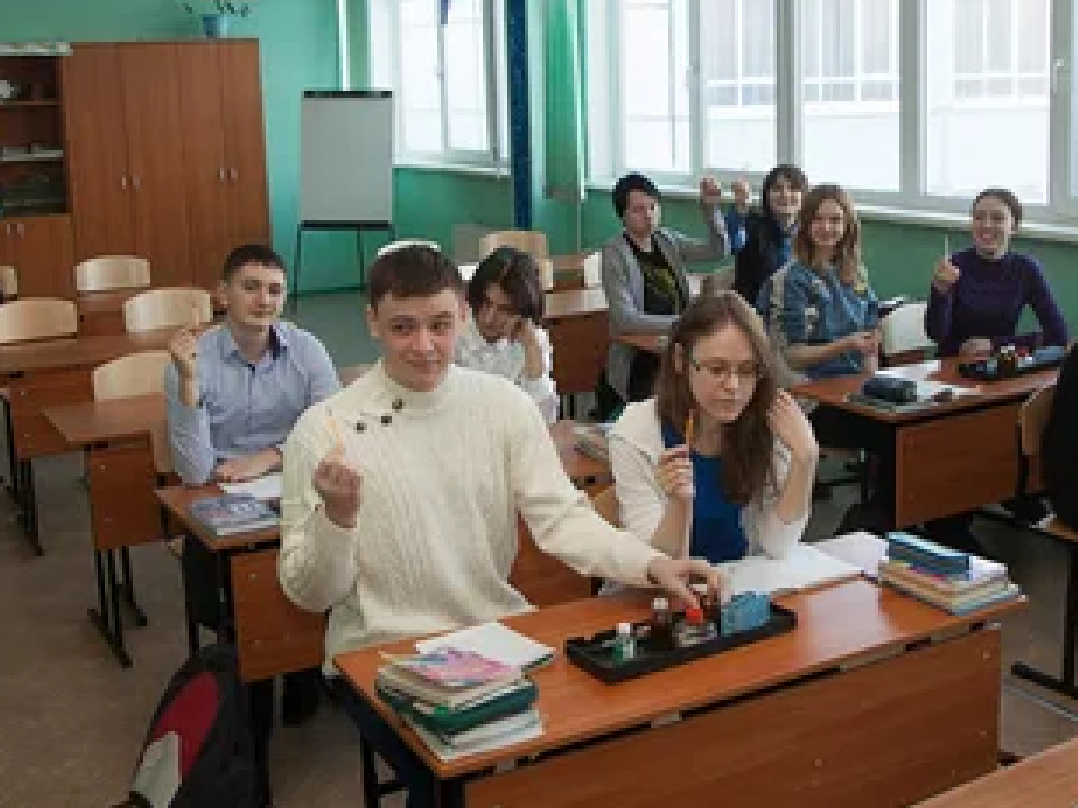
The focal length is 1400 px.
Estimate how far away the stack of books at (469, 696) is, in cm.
223.4
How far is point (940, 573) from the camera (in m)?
2.760
